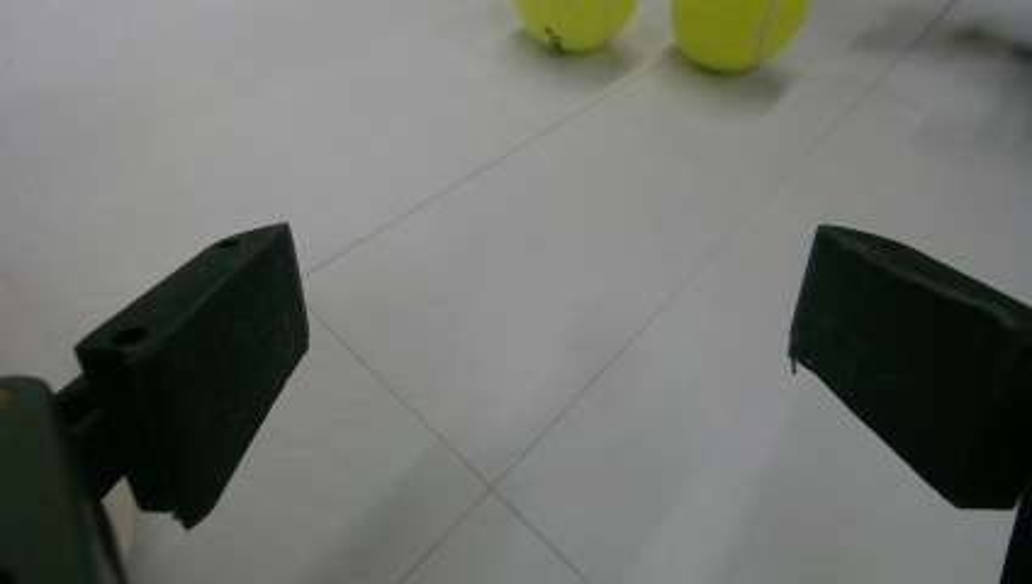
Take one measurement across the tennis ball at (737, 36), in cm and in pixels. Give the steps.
Actual size ≈ 5.6 cm
Endpoints: (675, 36), (792, 36)
Size in pixels = 792 - 675 = 117 px
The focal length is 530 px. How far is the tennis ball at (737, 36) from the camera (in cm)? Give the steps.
Depth = focal length * actual size / size in pixels = 530 * 5.6 / 117 = 25.4 cm
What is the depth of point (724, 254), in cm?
19.7
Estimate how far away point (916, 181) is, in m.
0.241
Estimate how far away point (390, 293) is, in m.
0.168
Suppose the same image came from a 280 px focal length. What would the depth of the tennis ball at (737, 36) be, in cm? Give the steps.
Depth = focal length * actual size / size in pixels = 280 * 5.6 / 117 = 13.4 cm
